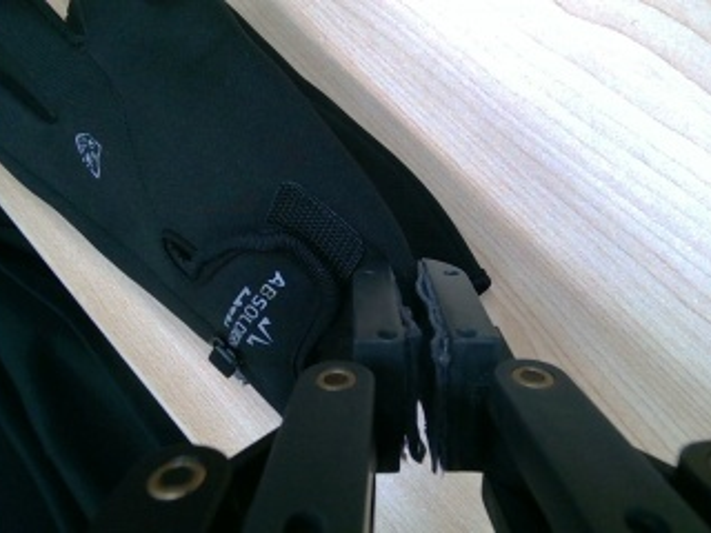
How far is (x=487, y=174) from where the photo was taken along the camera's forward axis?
0.183m

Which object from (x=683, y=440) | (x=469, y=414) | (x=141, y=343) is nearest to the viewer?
(x=469, y=414)

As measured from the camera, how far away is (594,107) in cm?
17.7

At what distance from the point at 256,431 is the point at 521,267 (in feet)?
0.401

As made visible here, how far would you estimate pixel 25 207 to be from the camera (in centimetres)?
22.9

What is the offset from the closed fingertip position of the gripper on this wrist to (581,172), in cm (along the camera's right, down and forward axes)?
(7.2, -4.1, 6.4)

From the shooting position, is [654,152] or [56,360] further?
[56,360]

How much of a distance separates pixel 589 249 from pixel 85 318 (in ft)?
0.756

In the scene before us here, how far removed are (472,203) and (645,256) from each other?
64mm

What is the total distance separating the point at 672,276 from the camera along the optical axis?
16.7 centimetres

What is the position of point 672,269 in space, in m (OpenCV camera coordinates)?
(0.112, 0.001, 0.167)

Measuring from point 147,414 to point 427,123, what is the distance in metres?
0.175

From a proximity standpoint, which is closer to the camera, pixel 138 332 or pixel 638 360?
pixel 638 360

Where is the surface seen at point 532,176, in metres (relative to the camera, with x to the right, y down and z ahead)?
(0.066, -0.034, 0.180)

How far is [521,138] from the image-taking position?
0.182 m

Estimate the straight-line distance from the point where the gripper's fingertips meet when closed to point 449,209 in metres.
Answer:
0.083

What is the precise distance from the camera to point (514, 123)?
18.3 centimetres

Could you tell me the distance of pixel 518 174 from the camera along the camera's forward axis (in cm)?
18.1

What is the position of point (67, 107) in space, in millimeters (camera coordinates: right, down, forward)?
(-97, -54, 164)

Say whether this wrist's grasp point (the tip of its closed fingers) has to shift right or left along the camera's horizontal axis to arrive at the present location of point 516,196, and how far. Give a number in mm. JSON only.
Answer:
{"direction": "right", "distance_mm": 49}

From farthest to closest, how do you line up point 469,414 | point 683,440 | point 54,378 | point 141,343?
point 54,378
point 141,343
point 683,440
point 469,414

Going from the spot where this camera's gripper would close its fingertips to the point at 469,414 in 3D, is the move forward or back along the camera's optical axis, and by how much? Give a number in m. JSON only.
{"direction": "back", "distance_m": 0.037}

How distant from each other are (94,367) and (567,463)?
0.232m

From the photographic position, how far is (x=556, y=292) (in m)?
0.175

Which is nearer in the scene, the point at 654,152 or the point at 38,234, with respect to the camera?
the point at 654,152

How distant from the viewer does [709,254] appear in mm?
165

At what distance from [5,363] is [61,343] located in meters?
0.027
